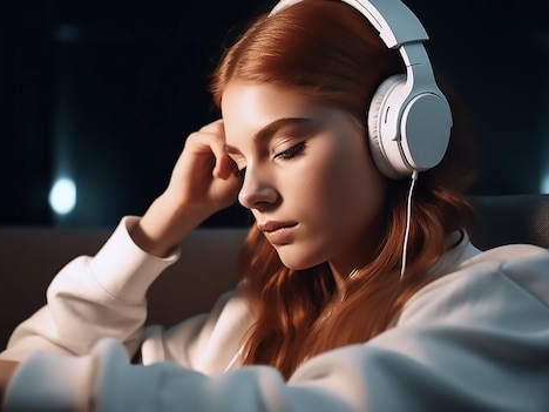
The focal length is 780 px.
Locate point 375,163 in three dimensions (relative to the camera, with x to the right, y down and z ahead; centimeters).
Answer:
(12, -5, 90)

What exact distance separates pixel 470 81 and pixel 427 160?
1.22 meters

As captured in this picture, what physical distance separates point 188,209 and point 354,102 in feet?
1.31

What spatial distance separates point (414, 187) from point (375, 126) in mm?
121

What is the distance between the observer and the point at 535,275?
765 mm

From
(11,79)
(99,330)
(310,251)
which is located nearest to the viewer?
(310,251)

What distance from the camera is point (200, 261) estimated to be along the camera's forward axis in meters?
1.38

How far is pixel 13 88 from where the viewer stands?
192 cm

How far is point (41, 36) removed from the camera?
1938 millimetres

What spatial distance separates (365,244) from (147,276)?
375 millimetres

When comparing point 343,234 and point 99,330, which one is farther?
point 99,330

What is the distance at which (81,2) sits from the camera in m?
2.00

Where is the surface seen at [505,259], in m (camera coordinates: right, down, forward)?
(0.23, 0.05, 0.79)

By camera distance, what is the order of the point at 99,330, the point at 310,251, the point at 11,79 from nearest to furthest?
the point at 310,251, the point at 99,330, the point at 11,79

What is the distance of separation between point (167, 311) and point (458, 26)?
113 centimetres

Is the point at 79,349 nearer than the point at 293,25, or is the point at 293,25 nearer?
the point at 293,25

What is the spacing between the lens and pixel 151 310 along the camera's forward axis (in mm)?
1359

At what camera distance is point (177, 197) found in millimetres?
1199

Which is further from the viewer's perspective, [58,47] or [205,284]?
[58,47]

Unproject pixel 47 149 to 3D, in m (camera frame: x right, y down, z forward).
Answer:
(-0.56, -0.14, 1.91)

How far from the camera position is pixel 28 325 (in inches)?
49.1

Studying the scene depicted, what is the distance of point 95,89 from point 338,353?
1.47 meters

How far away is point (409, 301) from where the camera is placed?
0.80 meters
